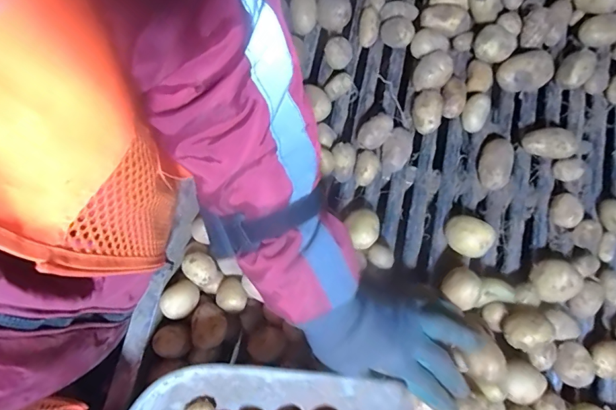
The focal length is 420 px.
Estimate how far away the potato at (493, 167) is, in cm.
53.3
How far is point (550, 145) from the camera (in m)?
0.520
